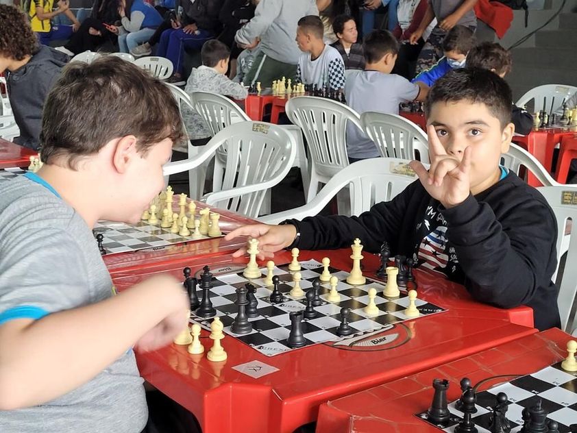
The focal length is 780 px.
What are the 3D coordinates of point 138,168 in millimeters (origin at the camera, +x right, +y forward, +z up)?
(-244, 1272, 79)

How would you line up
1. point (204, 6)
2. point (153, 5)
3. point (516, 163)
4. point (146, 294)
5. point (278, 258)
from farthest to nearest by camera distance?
1. point (153, 5)
2. point (204, 6)
3. point (516, 163)
4. point (278, 258)
5. point (146, 294)

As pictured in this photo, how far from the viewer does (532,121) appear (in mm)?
4516

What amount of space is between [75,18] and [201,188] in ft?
31.5

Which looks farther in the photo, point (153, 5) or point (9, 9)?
point (153, 5)

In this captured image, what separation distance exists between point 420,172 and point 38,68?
3070 mm

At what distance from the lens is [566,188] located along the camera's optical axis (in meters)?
2.35

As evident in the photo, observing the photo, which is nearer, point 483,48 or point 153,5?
point 483,48

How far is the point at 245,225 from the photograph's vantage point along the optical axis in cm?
217

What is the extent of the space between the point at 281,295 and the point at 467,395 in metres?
0.63

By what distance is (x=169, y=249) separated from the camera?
7.12 ft

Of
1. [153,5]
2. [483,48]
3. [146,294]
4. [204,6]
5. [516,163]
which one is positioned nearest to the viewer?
[146,294]

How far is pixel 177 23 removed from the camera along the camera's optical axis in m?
11.2

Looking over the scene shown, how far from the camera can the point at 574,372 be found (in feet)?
4.53

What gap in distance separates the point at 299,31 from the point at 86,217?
5.76 meters

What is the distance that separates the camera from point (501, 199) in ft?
6.56

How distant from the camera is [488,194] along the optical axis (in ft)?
6.65

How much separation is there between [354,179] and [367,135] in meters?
1.33

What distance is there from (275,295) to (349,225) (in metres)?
0.65

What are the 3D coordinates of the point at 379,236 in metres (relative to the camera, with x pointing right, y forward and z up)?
(0.28, 2.37, -0.06)

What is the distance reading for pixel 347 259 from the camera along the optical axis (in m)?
2.11

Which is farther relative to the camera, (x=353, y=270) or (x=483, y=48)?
(x=483, y=48)

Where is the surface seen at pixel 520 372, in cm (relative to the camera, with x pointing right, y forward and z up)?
(41, 138, -28)
